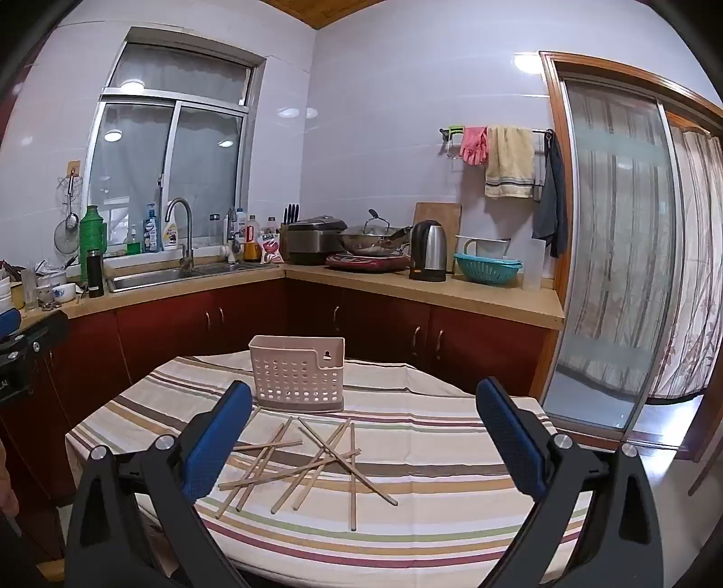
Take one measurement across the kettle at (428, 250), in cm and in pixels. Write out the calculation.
Physical size ~ 13.8 cm
Edge pixels: (410, 250), (446, 251)
Size in pixels = sqrt((446 - 410)**2 + (251 - 250)**2) = 36 px
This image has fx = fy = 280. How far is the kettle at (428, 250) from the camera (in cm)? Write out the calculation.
Distance from the camera = focal length * physical size / size in pixels = 280 * 13.8 / 36 = 107.3 cm
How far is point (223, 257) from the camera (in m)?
1.490
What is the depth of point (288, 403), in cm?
53.2
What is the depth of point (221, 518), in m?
0.261
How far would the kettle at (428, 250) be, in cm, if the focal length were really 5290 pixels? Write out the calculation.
Distance from the camera = focal length * physical size / size in pixels = 5290 * 13.8 / 36 = 2027.8 cm
